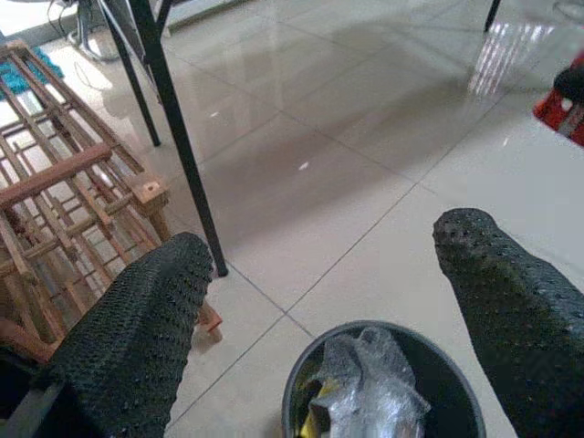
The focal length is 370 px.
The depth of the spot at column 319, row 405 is 56.2cm.
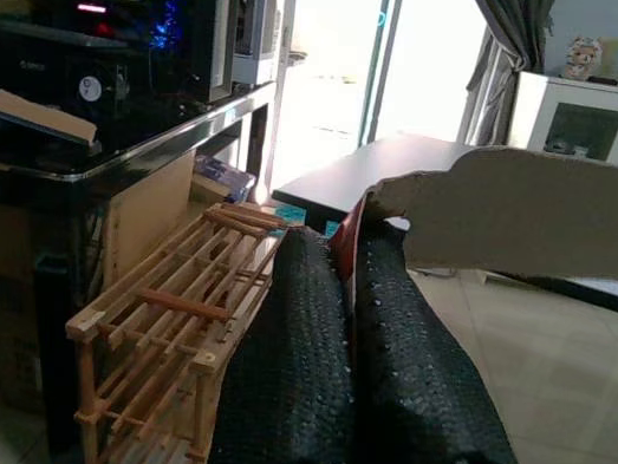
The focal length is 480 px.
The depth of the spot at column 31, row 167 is 70.8cm.
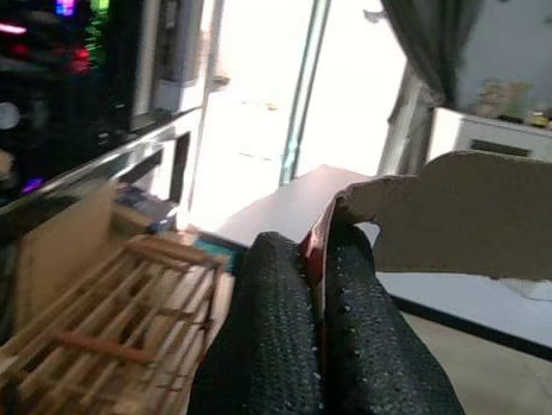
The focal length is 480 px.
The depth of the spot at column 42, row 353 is 78.4cm.
